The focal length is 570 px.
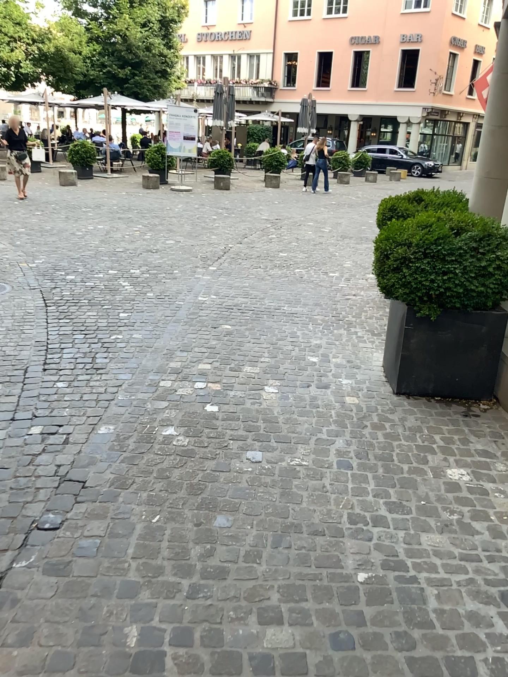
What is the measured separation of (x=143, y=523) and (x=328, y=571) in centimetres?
76

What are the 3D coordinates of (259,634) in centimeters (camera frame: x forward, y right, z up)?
(178, 2, -96)

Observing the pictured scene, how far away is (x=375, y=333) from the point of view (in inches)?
189

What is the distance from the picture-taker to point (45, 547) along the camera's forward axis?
2.15 m

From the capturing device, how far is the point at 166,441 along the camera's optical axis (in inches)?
116

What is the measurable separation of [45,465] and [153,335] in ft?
6.55

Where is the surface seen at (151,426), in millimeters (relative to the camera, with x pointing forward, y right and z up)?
(3119, -564, -523)

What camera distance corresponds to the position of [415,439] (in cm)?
306

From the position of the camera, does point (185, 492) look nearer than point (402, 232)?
Yes

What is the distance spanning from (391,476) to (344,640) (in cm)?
103

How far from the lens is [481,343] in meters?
3.50

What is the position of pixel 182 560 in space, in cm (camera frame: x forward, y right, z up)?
(209, -26, -85)

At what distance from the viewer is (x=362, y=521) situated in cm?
236

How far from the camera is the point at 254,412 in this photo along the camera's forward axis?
131 inches

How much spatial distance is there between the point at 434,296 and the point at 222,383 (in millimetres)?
1441

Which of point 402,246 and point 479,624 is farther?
point 402,246

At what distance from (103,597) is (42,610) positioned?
0.19 m

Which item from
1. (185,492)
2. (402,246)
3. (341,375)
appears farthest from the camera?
(341,375)

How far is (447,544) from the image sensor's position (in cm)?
222

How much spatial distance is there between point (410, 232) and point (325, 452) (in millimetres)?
1477

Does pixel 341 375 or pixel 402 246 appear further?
pixel 341 375

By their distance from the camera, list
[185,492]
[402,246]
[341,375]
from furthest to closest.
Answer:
[341,375] > [402,246] > [185,492]

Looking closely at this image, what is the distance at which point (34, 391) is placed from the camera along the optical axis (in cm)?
350
